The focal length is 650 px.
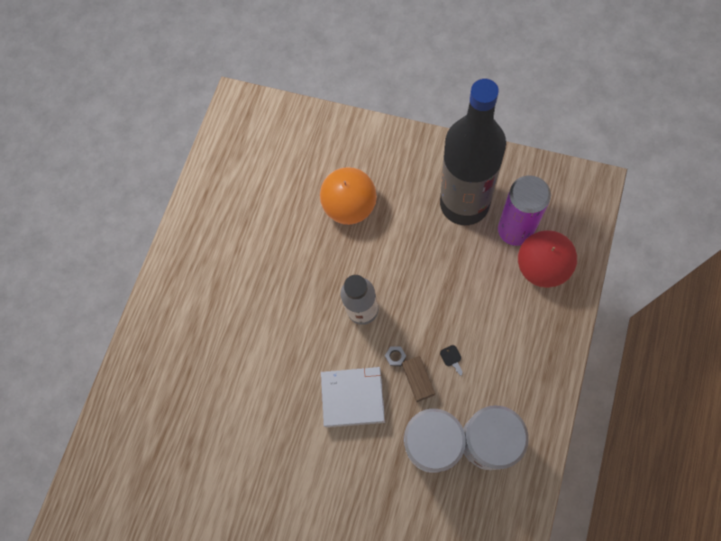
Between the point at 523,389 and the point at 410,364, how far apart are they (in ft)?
0.521

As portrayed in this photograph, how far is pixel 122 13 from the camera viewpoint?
81.97 inches

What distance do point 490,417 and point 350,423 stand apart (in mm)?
197

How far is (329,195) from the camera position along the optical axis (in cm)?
93.6

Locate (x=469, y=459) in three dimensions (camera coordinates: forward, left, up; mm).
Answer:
(856, -143, -248)

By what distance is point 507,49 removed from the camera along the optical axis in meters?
1.927

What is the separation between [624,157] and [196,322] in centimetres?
133.0

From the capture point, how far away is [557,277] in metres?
0.885

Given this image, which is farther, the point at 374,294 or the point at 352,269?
the point at 352,269

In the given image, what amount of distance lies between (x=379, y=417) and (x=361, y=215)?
0.288 m

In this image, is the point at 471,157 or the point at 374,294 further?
the point at 374,294

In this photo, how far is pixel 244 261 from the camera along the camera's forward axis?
991 millimetres

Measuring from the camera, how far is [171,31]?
2.045 metres

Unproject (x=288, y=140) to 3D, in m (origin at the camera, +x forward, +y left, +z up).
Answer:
(1.047, 0.115, 0.209)

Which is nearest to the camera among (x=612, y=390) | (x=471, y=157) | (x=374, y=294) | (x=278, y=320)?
(x=471, y=157)

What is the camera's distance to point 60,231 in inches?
73.42

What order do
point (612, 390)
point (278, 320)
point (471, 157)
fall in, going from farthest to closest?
point (612, 390)
point (278, 320)
point (471, 157)

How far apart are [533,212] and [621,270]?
976 millimetres

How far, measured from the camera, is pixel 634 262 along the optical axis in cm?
170.2

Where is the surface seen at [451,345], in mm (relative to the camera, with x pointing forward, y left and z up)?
(922, -129, -106)

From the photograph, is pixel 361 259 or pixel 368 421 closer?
pixel 368 421

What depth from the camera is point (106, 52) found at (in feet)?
6.693

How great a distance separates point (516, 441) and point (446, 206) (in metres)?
0.348
